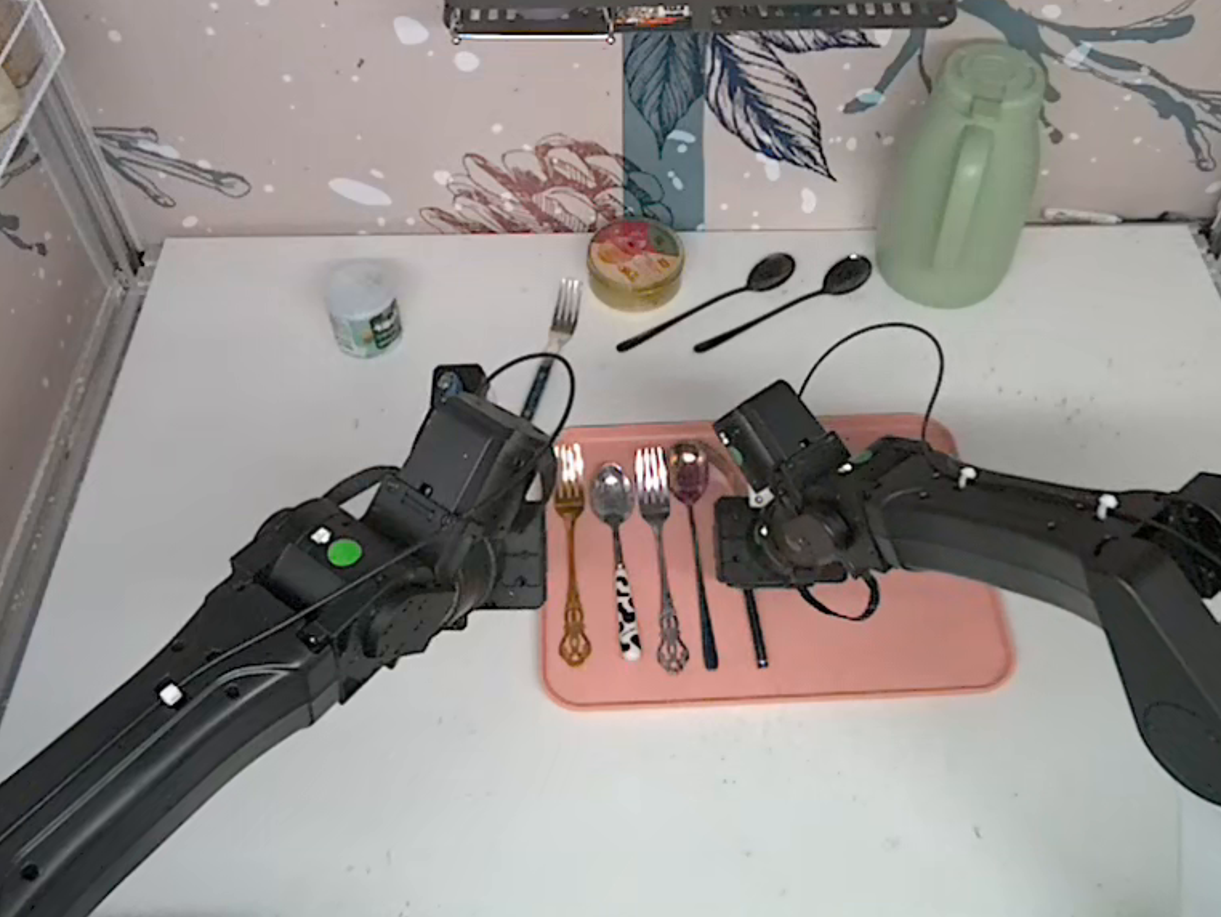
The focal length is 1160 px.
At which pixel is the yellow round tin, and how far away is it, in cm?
(635, 265), 117.0 cm
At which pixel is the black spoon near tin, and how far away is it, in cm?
(776, 268), 120.3 cm
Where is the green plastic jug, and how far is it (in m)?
(955, 206), 1.022 m
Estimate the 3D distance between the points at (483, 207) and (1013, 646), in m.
0.680
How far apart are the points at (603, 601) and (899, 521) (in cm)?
35.3
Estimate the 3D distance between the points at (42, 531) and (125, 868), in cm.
71.2
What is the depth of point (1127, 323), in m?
1.171
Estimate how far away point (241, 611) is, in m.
0.511
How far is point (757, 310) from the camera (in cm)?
117.4
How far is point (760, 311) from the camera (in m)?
1.175
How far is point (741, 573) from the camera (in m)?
0.877
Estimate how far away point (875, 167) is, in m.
1.231
